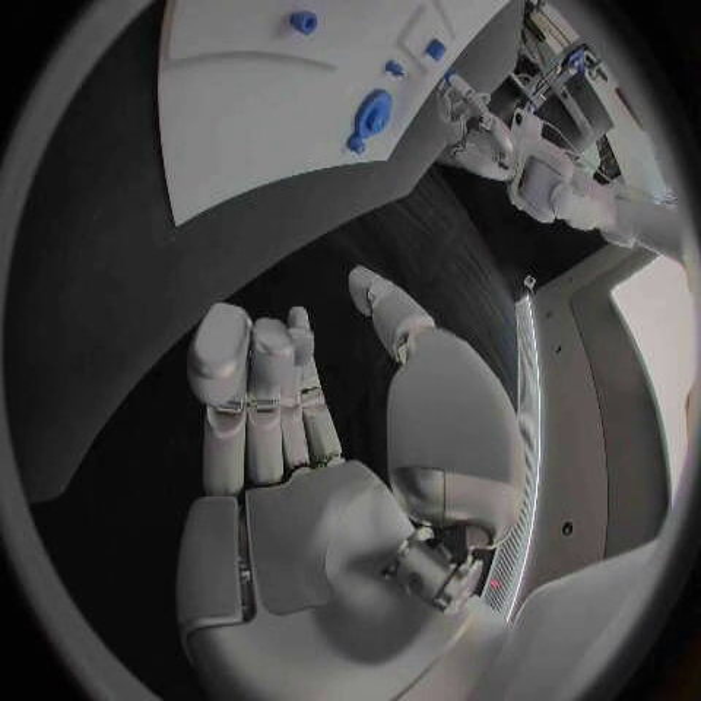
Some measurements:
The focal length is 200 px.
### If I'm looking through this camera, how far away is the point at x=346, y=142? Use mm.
About 211 millimetres.

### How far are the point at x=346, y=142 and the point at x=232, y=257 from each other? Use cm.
About 20.0 centimetres.

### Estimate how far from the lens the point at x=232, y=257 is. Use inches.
About 9.2 inches.

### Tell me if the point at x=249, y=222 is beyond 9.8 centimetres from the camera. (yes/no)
Yes.

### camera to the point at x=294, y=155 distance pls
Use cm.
About 17.2 centimetres.

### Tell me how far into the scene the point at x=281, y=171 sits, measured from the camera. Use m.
About 0.179 metres.

